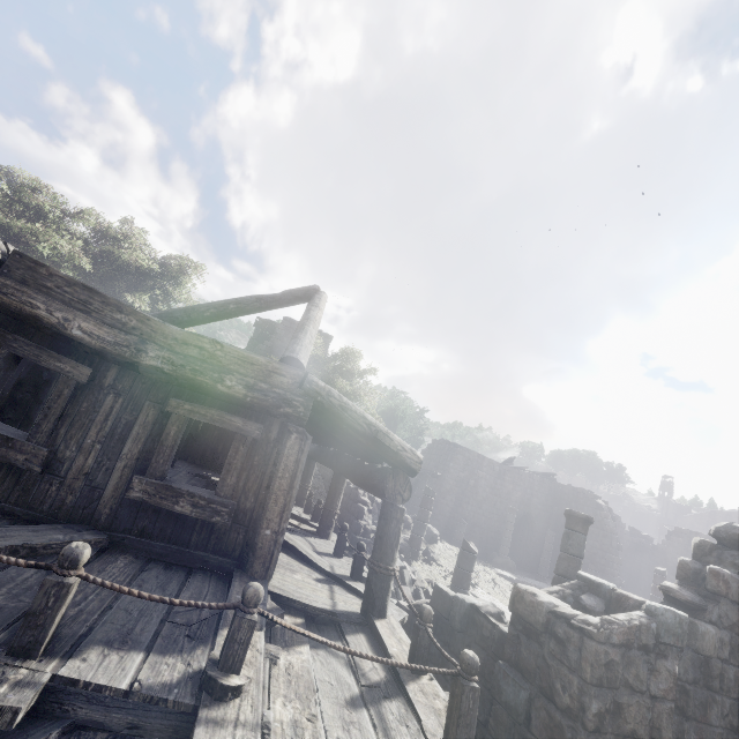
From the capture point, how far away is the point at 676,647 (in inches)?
180

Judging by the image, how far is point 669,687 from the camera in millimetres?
4445

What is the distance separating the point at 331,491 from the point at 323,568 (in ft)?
10.3

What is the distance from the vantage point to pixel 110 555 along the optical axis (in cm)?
450

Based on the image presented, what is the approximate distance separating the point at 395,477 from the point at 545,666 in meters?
3.08

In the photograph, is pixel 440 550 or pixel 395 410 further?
pixel 395 410

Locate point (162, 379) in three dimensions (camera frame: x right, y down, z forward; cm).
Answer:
(-298, 14, 531)

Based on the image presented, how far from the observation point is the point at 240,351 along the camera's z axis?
18.8 feet

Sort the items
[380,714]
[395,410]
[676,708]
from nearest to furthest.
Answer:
[380,714] → [676,708] → [395,410]

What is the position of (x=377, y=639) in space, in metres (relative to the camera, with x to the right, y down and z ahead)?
(0.11, 3.82, 5.23)

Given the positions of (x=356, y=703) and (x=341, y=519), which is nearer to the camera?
(x=356, y=703)

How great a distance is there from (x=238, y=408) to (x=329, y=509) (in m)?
5.56

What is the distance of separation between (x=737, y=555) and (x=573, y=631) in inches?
147

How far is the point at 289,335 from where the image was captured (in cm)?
2922

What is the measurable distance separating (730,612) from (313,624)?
243 inches

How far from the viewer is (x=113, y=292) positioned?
19125 millimetres

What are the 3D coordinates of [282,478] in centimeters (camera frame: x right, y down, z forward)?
(-128, 160, 542)

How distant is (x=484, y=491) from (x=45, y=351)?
2708 centimetres

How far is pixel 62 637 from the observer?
2.99 metres

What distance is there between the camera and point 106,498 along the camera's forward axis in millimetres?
4840

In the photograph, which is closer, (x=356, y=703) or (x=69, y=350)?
(x=356, y=703)

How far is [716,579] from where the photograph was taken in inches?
219

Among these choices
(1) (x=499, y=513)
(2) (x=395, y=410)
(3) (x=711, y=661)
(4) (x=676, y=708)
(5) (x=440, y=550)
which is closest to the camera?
(4) (x=676, y=708)
